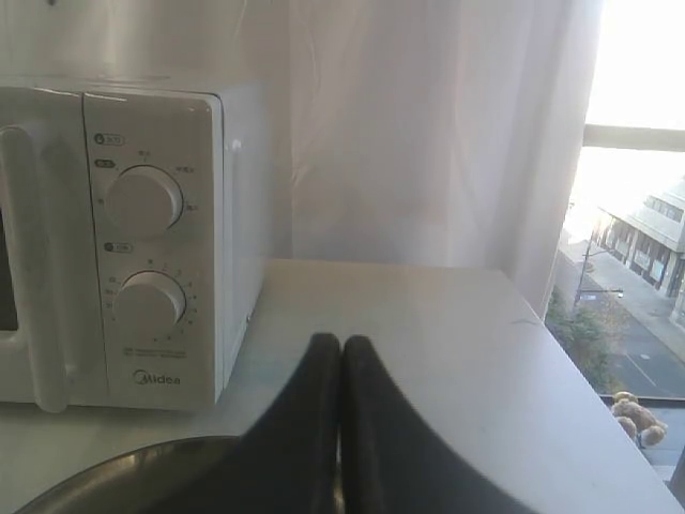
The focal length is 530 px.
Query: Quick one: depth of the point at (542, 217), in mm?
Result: The estimated depth of the point at (542, 217) from the camera is 645 mm.
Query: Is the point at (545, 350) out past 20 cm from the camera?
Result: yes
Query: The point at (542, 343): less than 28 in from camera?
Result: yes
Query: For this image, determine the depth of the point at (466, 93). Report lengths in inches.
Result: In this image, the depth of the point at (466, 93) is roughly 23.9 in.
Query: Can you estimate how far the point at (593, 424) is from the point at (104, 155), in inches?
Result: The distance separating the point at (104, 155) and the point at (593, 424) is roughly 14.9 in.
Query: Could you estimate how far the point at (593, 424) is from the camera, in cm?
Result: The point at (593, 424) appears at a camera distance of 39.0 cm.
